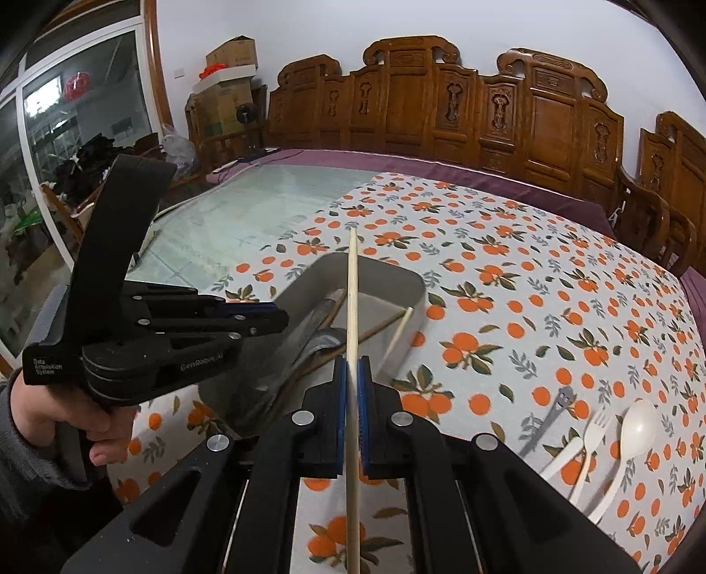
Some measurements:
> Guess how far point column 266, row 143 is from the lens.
Around 66.5 in
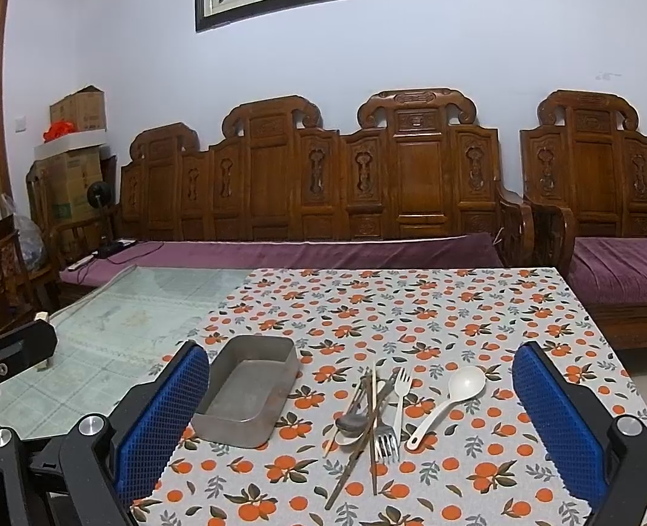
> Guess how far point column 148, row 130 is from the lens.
Around 76.3 in
